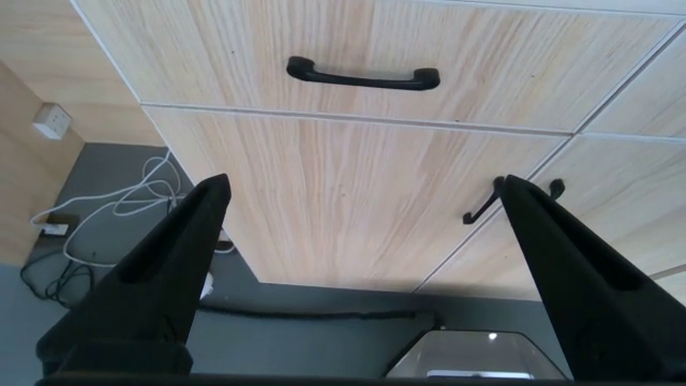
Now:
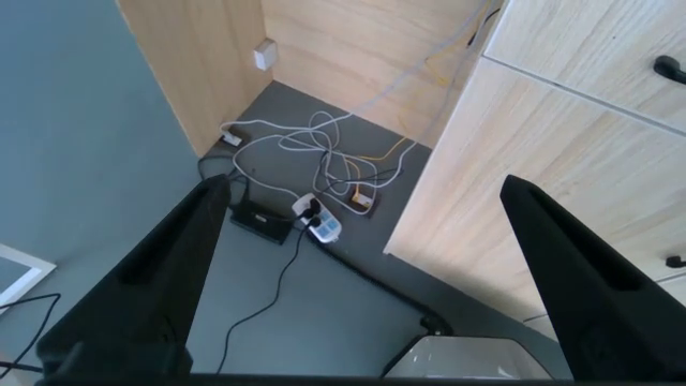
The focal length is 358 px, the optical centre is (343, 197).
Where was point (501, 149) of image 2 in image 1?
[253, 178]
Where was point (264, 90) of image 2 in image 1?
[78, 158]
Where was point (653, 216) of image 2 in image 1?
[424, 190]
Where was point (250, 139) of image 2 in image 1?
[79, 221]
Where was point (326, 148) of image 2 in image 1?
[168, 196]
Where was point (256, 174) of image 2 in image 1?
[98, 257]
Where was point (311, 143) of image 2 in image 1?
[150, 197]
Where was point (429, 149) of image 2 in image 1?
hidden
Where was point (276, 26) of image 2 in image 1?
[46, 88]
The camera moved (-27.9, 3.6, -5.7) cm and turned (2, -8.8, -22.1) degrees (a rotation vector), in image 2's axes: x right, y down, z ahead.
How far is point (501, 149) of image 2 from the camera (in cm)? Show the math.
Match in image 1: (253, 178)
Lens distortion: small
Without the rotation = (253, 178) rotated by (-2, 8.8, 22.1) degrees = (319, 169)
Disparity in x = 319 - 501 = -182 px
Pixels from centre = 319 - 343 = -24 px
Depth = (focal length * move right - pixels from centre * move ahead) / disparity = (358 * (-27.9) - (-24) * (-5.7)) / (-182) = (-9988.2 - 136.8) / (-182) = -10125 / (-182) = 55.6 cm
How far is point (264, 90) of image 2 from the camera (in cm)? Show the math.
Match in image 1: (78, 158)
Lens distortion: small
Without the rotation = (78, 158) rotated by (-2, 8.8, 22.1) degrees = (183, 95)
Disparity in x = 183 - 264 = -81 px
Pixels from centre = 183 - 343 = -160 px
Depth = (focal length * move right - pixels from centre * move ahead) / disparity = (358 * (-27.9) - (-160) * (-5.7)) / (-81) = (-9988.2 - 912) / (-81) = -10900.2 / (-81) = 134.6 cm
